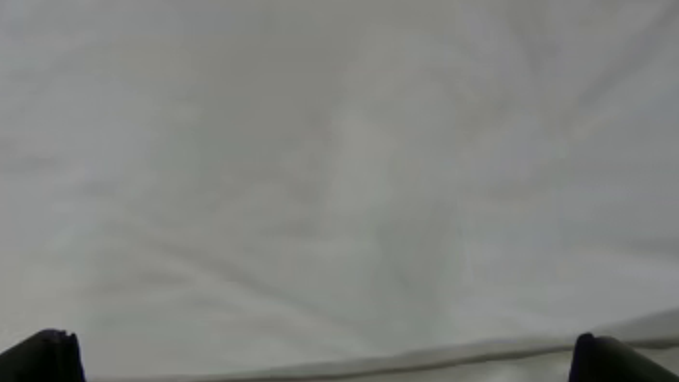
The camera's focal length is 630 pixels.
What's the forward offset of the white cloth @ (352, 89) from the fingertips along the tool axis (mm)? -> roughly 147 mm
